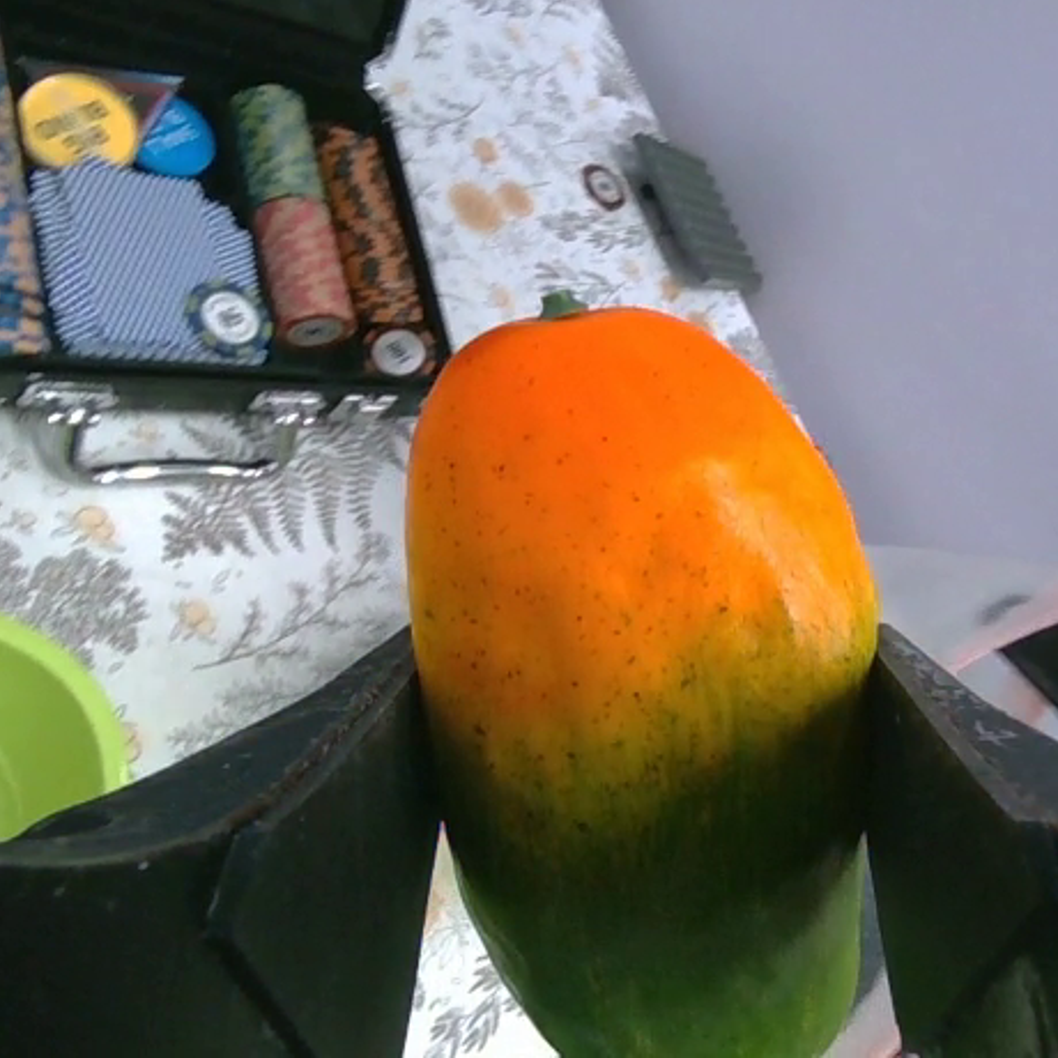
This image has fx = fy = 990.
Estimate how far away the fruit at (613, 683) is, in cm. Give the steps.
Actual size ≈ 5.1 cm
Opposite edges: (422, 683), (861, 683)
Size in the image = 861 - 422 = 439 px
Depth = focal length · actual size / size in the image = 990 · 5.1 / 439 = 11.5 cm
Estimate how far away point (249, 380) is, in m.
0.464
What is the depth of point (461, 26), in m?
0.716
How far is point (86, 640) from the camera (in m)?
0.411
